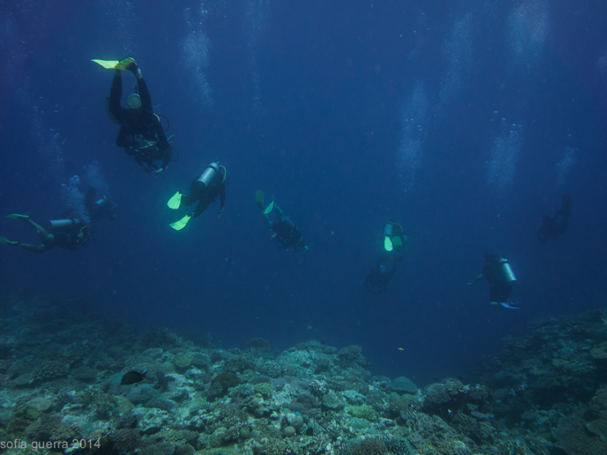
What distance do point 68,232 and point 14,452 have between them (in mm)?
12041

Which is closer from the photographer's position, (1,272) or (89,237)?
(89,237)

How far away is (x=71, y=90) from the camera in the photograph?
114 feet

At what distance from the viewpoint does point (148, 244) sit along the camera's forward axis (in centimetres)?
6033

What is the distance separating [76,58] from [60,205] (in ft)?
216

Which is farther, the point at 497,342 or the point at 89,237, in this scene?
the point at 497,342

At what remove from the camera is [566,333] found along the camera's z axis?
10.5m

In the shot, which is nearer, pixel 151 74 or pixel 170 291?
pixel 151 74

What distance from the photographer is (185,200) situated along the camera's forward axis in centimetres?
698

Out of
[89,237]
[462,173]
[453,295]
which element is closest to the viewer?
[89,237]

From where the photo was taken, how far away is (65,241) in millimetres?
12322

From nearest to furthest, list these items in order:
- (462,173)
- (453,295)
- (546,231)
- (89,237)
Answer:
(89,237), (546,231), (462,173), (453,295)

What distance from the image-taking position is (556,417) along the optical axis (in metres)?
7.00

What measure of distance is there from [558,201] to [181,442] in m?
90.4

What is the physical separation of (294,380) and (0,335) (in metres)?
14.4

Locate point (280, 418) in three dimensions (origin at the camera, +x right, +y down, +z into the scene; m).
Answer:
(-0.49, 4.15, 5.20)

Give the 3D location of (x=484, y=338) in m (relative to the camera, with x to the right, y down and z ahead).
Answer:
(40.91, 25.16, 53.75)

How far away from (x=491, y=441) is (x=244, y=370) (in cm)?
684

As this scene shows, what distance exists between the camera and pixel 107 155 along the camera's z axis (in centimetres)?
4531

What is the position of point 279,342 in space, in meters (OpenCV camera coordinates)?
(-3.86, 18.37, 38.22)

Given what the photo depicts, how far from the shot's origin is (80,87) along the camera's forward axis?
34.3 m

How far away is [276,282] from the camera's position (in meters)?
61.3

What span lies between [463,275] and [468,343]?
82.8 feet
